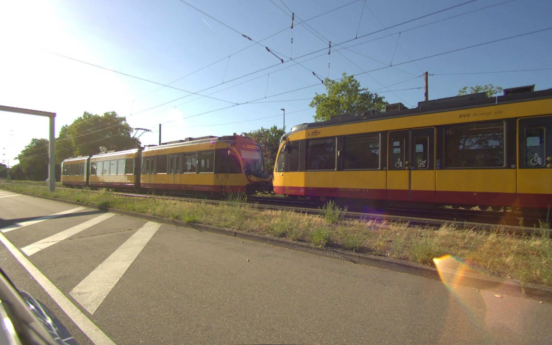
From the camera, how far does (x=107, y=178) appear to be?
27.0m

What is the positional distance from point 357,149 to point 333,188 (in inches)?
118

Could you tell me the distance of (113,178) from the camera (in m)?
26.1

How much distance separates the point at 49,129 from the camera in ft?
72.1

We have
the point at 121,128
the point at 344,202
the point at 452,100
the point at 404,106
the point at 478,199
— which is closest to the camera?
the point at 478,199

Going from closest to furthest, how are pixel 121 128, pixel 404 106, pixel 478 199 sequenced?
1. pixel 478 199
2. pixel 404 106
3. pixel 121 128

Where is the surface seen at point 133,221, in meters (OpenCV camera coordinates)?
(-4.85, 1.70, 10.04)

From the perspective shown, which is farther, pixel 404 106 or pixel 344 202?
pixel 344 202

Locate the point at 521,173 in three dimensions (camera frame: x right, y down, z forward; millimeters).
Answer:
(6776, 49, 7778)

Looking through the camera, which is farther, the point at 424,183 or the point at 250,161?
the point at 250,161

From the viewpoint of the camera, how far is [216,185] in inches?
643

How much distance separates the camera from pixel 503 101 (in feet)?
26.9

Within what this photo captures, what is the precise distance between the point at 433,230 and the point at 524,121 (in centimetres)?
374

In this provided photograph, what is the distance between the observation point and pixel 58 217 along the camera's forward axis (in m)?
11.4

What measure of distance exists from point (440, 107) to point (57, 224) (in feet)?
42.8

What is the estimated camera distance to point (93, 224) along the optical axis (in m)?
9.53

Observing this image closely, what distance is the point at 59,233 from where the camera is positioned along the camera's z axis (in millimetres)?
7957

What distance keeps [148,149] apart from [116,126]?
62207 mm

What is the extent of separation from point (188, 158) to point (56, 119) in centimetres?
1219

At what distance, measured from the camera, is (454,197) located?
8.75 m

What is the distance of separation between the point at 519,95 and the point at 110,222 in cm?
1314

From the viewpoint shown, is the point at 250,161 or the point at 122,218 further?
the point at 250,161

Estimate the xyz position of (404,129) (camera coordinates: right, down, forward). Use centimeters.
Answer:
(456, -139, 981)
